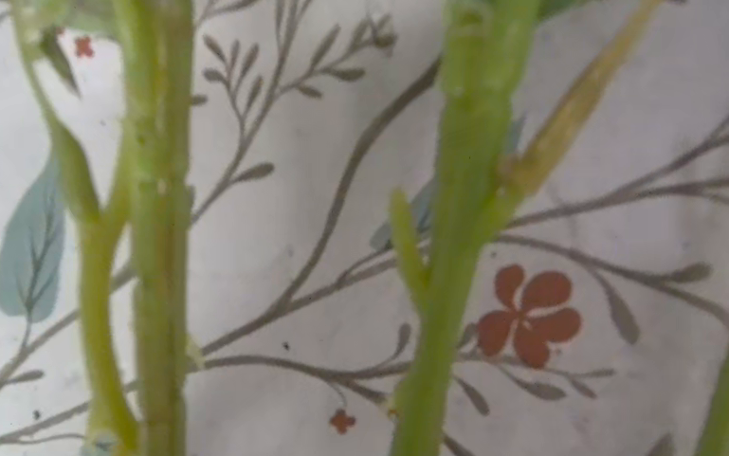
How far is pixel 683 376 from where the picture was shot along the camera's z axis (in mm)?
96

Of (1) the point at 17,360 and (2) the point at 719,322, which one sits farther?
(1) the point at 17,360

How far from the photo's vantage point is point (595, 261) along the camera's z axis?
10.0cm

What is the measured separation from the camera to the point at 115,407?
0.115 m

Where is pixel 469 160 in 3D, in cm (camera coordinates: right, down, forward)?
(1.7, -0.9, 10.3)

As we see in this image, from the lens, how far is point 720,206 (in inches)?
3.82

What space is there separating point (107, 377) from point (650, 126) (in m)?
0.101

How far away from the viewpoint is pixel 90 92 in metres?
0.120

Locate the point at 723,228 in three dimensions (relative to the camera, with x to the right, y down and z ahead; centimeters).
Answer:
(5.3, 0.1, 9.7)

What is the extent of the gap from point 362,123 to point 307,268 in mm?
25

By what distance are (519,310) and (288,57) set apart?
0.056 meters

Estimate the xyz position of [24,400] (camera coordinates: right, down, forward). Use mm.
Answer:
(-66, 31, 119)

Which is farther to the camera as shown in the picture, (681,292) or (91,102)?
(91,102)

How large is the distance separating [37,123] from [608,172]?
10.2cm

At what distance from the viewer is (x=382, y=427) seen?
0.105 metres

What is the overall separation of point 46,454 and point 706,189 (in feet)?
0.404

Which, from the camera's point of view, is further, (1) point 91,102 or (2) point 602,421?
(1) point 91,102

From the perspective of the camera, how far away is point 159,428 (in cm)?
11.1

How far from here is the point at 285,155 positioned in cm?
11.2

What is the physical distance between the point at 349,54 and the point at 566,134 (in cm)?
3.7

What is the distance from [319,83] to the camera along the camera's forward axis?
0.111 m
